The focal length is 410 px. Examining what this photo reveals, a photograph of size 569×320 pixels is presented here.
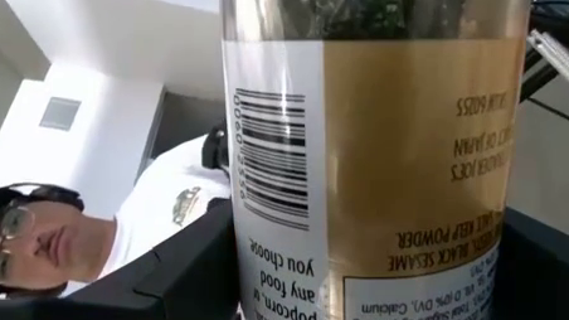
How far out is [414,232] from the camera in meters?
0.068

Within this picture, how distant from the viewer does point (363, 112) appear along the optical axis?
65mm

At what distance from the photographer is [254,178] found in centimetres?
7.7

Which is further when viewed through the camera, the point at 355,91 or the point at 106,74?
the point at 106,74

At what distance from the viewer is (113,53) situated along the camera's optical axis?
9.320ft

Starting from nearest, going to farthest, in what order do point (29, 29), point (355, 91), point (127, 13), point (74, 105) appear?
point (355, 91), point (127, 13), point (29, 29), point (74, 105)

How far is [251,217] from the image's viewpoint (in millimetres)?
80

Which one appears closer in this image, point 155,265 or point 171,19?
point 155,265

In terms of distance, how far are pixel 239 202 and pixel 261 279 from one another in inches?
0.61

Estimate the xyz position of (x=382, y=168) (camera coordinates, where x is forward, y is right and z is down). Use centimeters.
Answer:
(6.6, 1.6, 0.1)

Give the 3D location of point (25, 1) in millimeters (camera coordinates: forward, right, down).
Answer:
(2463, -1498, -921)

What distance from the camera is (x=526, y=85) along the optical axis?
2.294 feet

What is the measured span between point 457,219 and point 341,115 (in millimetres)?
27

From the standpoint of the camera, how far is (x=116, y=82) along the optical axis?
10.129ft

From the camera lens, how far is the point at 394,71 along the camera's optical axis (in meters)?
0.062

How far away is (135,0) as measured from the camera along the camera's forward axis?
231.8cm

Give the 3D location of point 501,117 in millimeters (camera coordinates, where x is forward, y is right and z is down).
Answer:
(68, 38, -7)

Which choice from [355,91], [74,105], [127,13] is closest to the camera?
[355,91]

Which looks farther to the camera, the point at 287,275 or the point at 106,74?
the point at 106,74

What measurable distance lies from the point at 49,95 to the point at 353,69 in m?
3.408

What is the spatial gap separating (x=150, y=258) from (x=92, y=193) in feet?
10.068

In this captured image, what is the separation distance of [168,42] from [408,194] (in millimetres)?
2785
